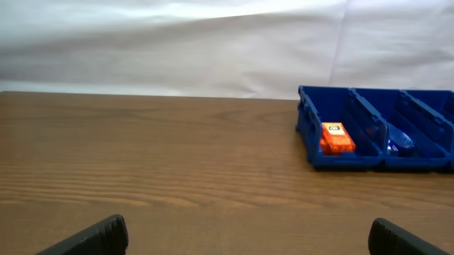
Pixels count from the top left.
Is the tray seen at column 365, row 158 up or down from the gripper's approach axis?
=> Down.
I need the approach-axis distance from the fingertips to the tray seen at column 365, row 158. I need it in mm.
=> 250 mm.
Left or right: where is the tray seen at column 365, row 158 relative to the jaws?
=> Right.
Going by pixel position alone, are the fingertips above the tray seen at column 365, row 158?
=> No.
